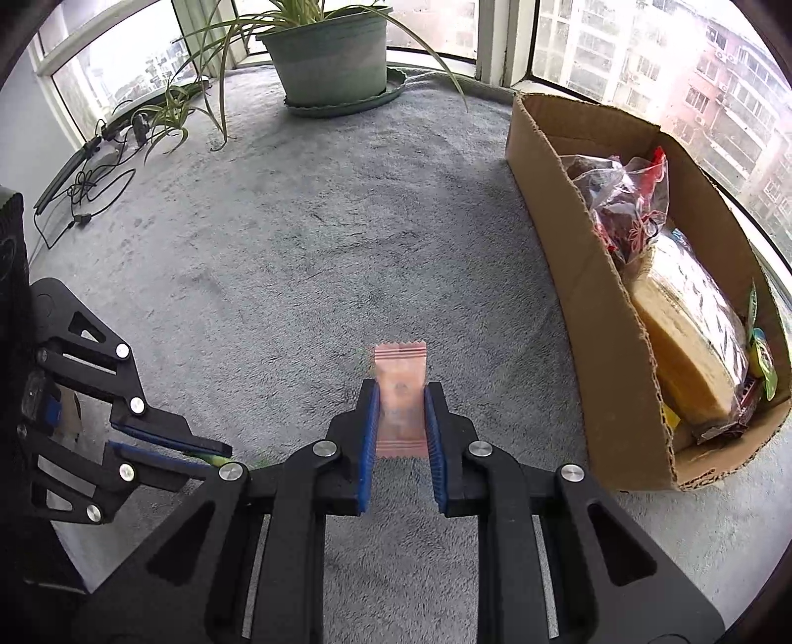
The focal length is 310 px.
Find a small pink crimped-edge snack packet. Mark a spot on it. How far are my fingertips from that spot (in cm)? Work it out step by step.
Where the fingertips would meet: pixel (400, 397), depth ≈ 12.9 cm
Small pink crimped-edge snack packet: pixel (400, 392), depth ≈ 12.1 cm
Forward = object depth − fingertip depth = 12.1 − 12.9 = -0.8 cm
Right of the fingertips ≈ 0.0 cm
Down from the fingertips ≈ -0.5 cm
Total distance = √(forward² + right² + down²) = √((-0.8)² + 0.0² + (-0.5)²) = 0.9 cm
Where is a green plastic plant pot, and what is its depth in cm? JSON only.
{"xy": [329, 55], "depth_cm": 21.1}
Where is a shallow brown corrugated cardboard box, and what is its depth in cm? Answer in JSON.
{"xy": [569, 278], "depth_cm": 13.8}
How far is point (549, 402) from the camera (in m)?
0.134
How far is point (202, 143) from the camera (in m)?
0.298
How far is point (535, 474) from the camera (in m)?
0.068
